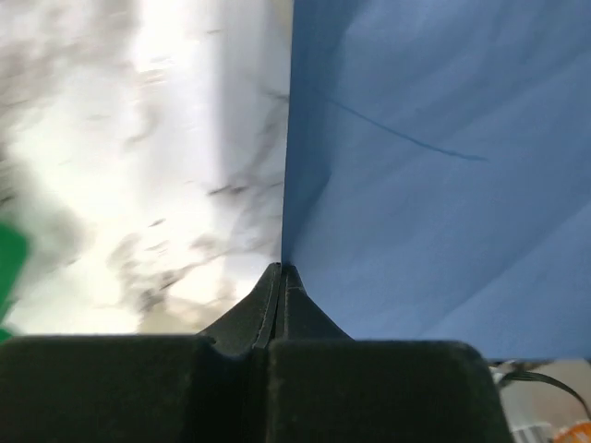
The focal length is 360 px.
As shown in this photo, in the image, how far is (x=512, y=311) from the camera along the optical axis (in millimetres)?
255

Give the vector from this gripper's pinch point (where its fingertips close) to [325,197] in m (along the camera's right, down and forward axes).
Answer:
(0.020, -0.033, 0.035)

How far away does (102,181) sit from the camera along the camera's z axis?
15.2 cm

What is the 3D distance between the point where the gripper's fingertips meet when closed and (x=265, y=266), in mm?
55

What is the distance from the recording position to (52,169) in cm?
14.5

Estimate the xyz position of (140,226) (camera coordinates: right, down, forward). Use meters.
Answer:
(-0.075, 0.000, 0.172)

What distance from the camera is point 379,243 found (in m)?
0.213

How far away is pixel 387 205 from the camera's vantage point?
0.194 metres

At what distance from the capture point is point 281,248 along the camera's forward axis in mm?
194

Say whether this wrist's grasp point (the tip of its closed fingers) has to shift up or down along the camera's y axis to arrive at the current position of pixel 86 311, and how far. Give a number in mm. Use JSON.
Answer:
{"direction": "down", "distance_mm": 32}

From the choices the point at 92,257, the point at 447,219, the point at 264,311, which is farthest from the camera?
the point at 447,219

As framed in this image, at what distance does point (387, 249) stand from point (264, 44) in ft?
0.457

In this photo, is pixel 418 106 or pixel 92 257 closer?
pixel 418 106

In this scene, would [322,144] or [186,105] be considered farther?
[322,144]

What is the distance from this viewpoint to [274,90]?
132 mm

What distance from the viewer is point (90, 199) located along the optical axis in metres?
0.158

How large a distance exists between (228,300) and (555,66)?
0.664ft

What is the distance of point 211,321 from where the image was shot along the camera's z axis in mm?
235

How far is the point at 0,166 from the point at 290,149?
0.378ft

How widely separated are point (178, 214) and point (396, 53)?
0.116 m

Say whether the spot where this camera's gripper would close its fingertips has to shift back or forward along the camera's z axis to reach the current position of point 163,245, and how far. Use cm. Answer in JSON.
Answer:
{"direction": "forward", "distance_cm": 3.3}

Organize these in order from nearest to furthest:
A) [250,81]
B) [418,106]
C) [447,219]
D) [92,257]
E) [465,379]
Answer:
[465,379] → [250,81] → [418,106] → [92,257] → [447,219]

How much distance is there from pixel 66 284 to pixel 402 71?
199 millimetres

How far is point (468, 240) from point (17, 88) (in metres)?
0.230

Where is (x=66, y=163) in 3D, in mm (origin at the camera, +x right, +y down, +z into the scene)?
(-93, -25, 144)

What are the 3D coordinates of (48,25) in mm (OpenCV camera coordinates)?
(-77, -62, 110)

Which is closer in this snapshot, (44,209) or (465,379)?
(465,379)
